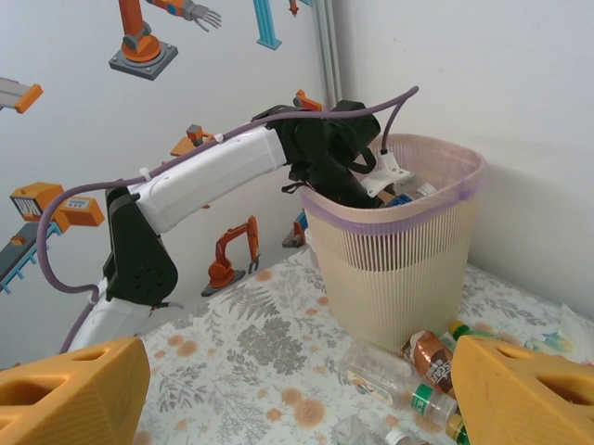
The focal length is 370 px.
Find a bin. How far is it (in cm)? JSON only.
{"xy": [393, 263], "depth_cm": 49.9}
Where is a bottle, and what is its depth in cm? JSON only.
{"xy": [380, 375], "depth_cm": 54.6}
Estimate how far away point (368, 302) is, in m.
0.556
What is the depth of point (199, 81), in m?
0.733
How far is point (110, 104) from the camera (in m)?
0.659
